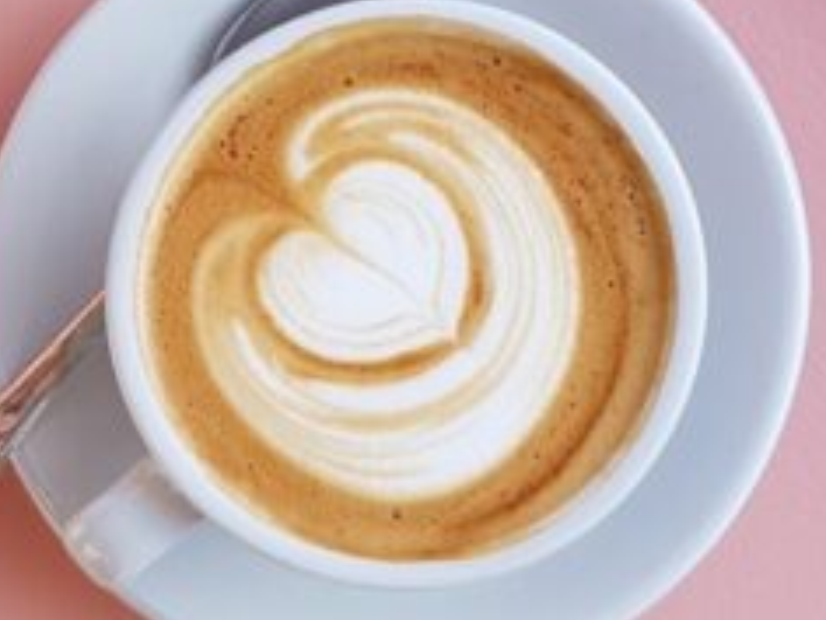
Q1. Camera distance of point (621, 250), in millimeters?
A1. 720 millimeters

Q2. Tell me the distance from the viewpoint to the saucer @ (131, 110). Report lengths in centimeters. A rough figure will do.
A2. 77 centimeters

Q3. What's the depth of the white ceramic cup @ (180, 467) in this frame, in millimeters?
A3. 716 millimeters

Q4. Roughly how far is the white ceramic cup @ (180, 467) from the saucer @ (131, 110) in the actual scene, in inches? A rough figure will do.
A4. 3 inches

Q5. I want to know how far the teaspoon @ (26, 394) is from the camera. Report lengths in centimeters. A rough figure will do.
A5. 74 centimeters

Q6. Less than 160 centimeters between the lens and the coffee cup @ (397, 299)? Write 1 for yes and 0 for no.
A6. 1

